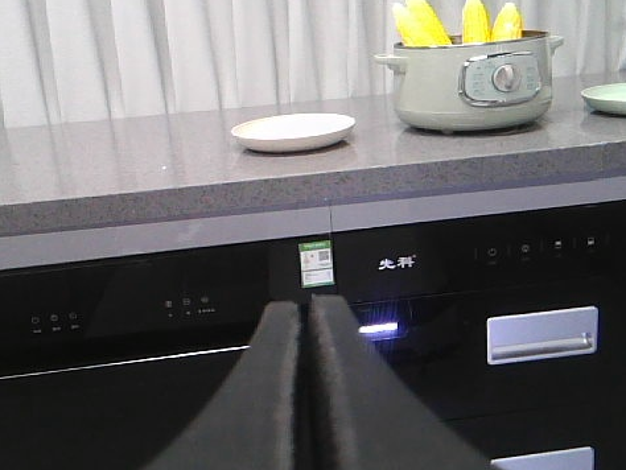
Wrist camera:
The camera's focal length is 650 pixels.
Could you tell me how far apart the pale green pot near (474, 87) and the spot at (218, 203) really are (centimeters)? Looks like 39.5 centimeters.
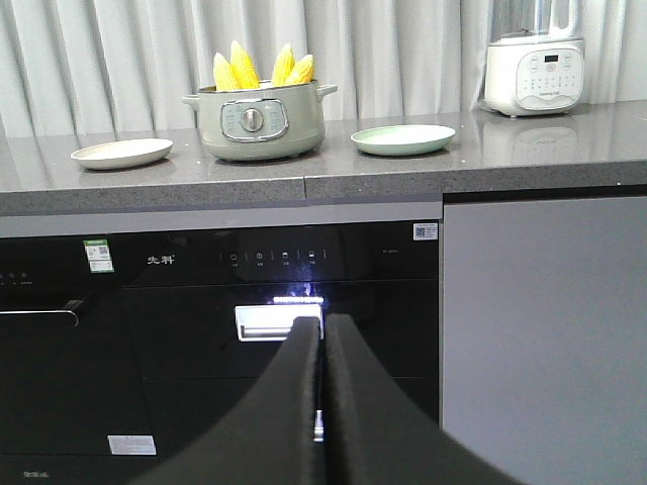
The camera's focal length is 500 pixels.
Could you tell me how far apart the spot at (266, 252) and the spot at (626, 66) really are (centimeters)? Looks like 107.2 centimeters.
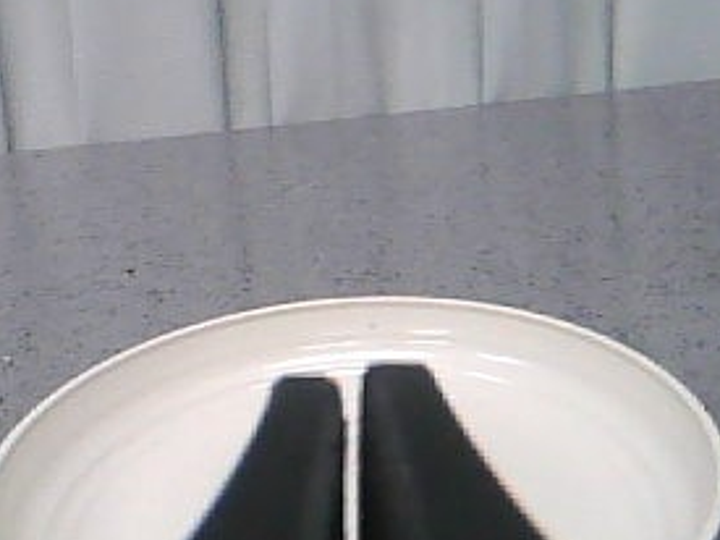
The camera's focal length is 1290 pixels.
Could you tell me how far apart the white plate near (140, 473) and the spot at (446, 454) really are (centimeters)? Looks like 30.0 centimeters.
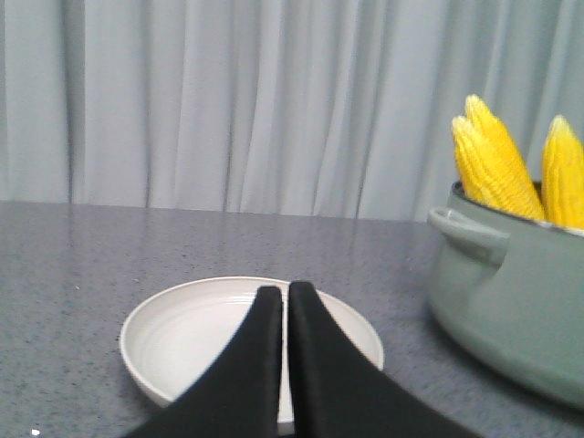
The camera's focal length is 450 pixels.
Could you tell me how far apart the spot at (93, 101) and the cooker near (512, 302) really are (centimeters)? Looks like 62.7 centimeters.
